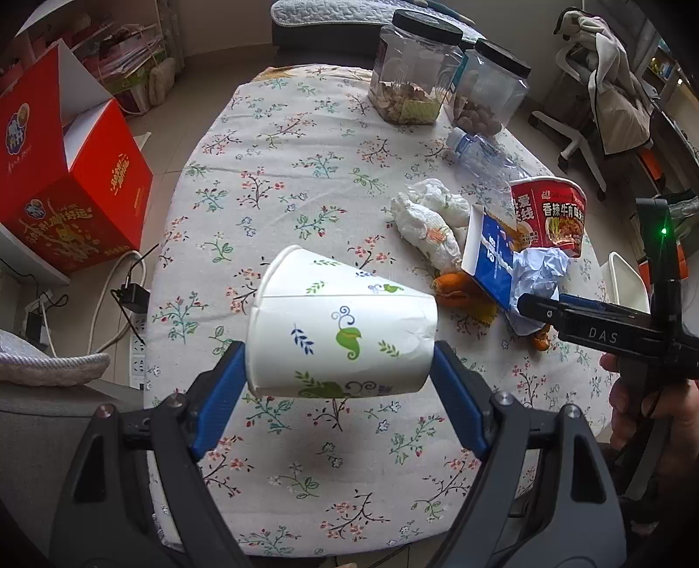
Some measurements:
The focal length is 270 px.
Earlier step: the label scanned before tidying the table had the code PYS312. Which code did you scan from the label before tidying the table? The label's code was PYS312.
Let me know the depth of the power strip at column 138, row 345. 402 mm
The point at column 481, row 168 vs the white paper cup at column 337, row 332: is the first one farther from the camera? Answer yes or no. Yes
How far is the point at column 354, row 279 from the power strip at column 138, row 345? 500 mm
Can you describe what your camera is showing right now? A gripper is holding a white patterned paper cup on its side over a table with a floral cloth, with jars, crumpled paper, a red noodle tub and other clutter further back.
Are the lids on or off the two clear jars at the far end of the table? Both lids are on.
